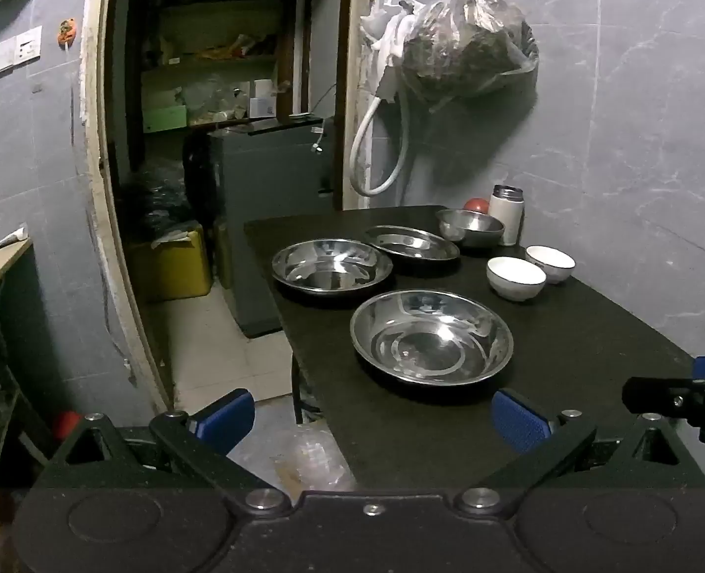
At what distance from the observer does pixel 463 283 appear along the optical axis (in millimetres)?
520

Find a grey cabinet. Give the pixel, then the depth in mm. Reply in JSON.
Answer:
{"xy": [270, 174], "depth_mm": 1285}

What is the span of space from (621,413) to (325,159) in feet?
4.174

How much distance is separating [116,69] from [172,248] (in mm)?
1089

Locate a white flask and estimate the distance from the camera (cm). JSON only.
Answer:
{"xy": [506, 212], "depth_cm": 63.5}

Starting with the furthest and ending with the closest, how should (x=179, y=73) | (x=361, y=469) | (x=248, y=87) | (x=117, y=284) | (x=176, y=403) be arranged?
(x=248, y=87), (x=179, y=73), (x=176, y=403), (x=117, y=284), (x=361, y=469)

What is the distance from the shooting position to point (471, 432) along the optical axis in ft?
0.915

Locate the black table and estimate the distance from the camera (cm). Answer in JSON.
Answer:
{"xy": [591, 337], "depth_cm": 40.0}

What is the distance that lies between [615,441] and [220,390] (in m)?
1.418

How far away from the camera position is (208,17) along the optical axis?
1566 mm

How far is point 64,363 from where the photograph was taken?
878mm

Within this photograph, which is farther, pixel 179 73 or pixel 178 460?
pixel 179 73

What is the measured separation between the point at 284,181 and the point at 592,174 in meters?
1.068

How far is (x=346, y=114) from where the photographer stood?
38.71 inches

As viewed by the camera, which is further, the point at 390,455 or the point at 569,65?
the point at 569,65

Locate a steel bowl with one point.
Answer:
(470, 226)

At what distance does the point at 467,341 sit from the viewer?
0.378m

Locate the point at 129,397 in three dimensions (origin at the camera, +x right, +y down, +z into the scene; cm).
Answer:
(-75.3, 36.0, 103.4)

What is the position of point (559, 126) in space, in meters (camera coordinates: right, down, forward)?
(0.355, -0.285, 0.528)

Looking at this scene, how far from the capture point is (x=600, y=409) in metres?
0.288

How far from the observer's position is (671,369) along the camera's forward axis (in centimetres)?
33.0
